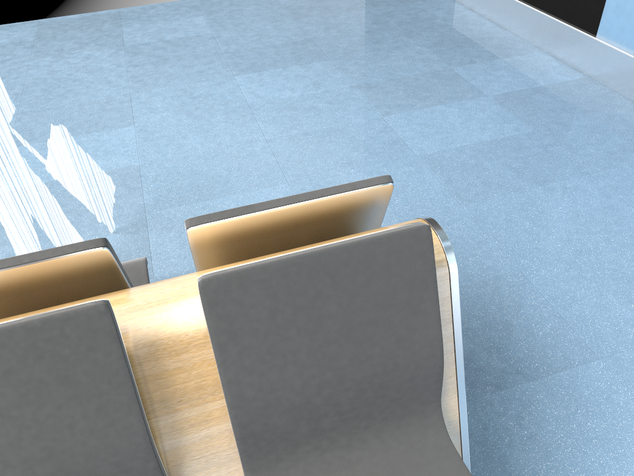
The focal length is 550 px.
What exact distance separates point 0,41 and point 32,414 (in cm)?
481

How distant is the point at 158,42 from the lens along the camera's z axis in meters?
4.59

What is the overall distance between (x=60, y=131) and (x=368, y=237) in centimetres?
161

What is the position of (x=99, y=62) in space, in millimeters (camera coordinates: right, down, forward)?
(-1701, -1376, 4304)

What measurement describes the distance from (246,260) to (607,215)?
199cm

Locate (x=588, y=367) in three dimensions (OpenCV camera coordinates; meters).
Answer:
(0.95, 0.45, 1.92)

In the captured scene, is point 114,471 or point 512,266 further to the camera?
point 512,266

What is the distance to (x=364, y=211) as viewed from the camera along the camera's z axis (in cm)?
136

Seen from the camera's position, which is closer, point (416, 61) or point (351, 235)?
point (351, 235)

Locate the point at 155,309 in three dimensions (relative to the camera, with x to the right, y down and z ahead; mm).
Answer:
(-335, 149, 1142)

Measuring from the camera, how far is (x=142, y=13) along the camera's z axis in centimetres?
520

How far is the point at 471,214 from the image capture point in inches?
103

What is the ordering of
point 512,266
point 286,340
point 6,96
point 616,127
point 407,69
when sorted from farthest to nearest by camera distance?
point 407,69 → point 616,127 → point 512,266 → point 6,96 → point 286,340

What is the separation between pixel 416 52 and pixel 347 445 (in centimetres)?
351

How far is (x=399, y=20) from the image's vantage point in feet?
15.5

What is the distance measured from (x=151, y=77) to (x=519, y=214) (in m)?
2.81

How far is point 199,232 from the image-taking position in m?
1.21

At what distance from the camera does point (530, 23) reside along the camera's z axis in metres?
4.15

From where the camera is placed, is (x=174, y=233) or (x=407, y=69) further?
(x=407, y=69)

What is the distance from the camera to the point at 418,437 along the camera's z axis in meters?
1.32

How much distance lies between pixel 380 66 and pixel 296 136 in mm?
1139

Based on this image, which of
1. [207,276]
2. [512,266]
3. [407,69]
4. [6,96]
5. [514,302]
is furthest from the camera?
[407,69]

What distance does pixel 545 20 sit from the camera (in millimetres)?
3989
